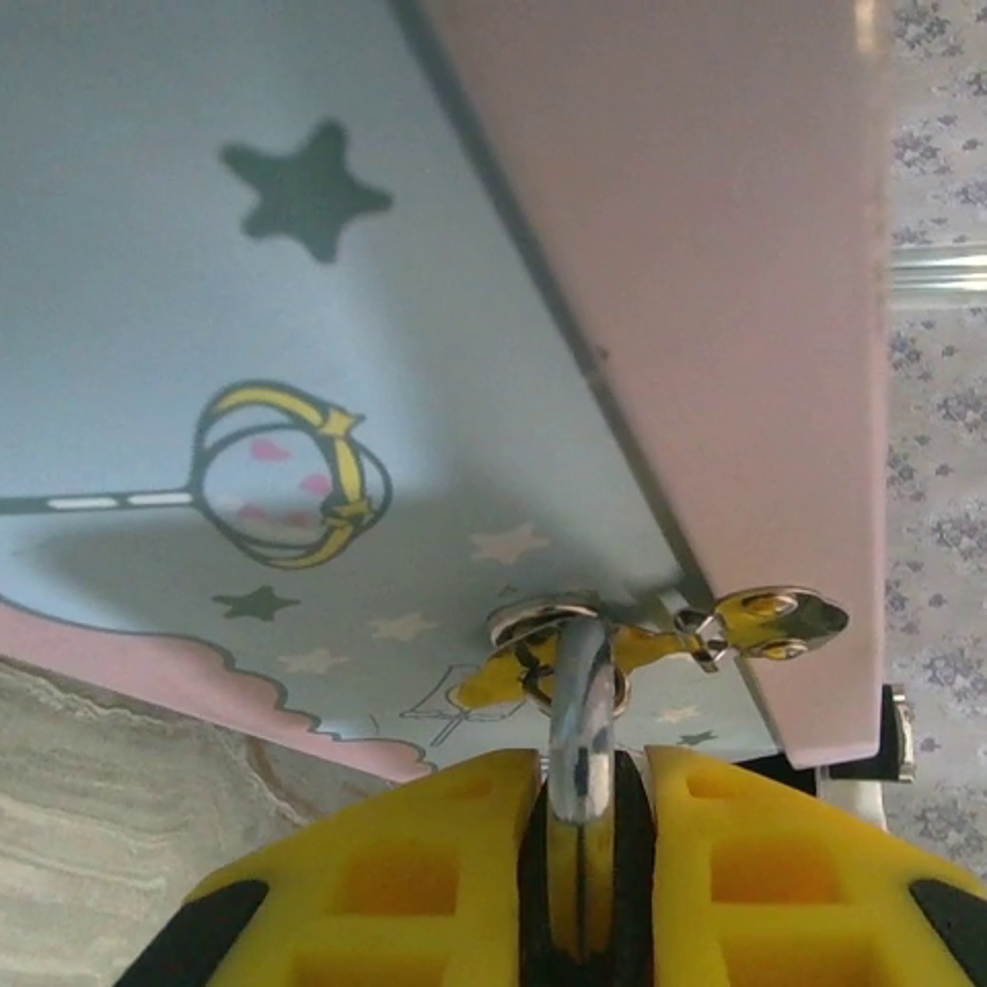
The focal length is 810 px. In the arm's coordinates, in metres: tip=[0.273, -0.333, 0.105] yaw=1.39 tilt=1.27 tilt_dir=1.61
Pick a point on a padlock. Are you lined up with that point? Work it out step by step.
Padlock: at (576, 689)
Going straight down, the gripper lands at: (32, 683)
Error right in the image ≈ -0.014 m (as if seen from straight overhead; perspective puts the point's pixel right of the landing spot)
Error up in the image ≈ 0.021 m
Image right, in the arm's axes = (cos(yaw), sin(yaw)) = (cos(1.39), sin(1.39)) = (0.180, 0.984)
Image up, in the arm's axes = (-sin(yaw), cos(yaw)) = (-0.984, 0.180)
Move = error right * image right + error up * image up = -0.014 * (0.180, 0.984) + 0.021 * (-0.984, 0.180) = (-0.023, -0.010) m
Goal = tip + move = (0.273, -0.333) + (-0.023, -0.010) = (0.250, -0.343) m
Distance to move = sqrt((-0.023)^2 + (-0.010)^2) = 0.025 m
Lined up (within 0.02 m)? 0.025 >= 0.02, so no
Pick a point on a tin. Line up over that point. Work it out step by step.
Tin: at (214, 309)
Going straight down, the gripper lands at: (32, 683)
Error right in the image ≈ -0.041 m (as if seen from straight overhead; perspective puts the point's pixel right of the landing spot)
Error up in the image ≈ 0.056 m
Image right, in the arm's axes = (cos(yaw), sin(yaw)) = (cos(1.39), sin(1.39)) = (0.180, 0.984)
Image up, in the arm's axes = (-sin(yaw), cos(yaw)) = (-0.984, 0.180)
Move = error right * image right + error up * image up = -0.041 * (0.180, 0.984) + 0.056 * (-0.984, 0.180) = (-0.062, -0.030) m
Goal = tip + move = (0.273, -0.333) + (-0.062, -0.030) = (0.211, -0.363) m
Distance to move = sqrt((-0.062)^2 + (-0.030)^2) = 0.069 m
Lined up to begin with (within 0.02 m)? 0.069 >= 0.02, so no
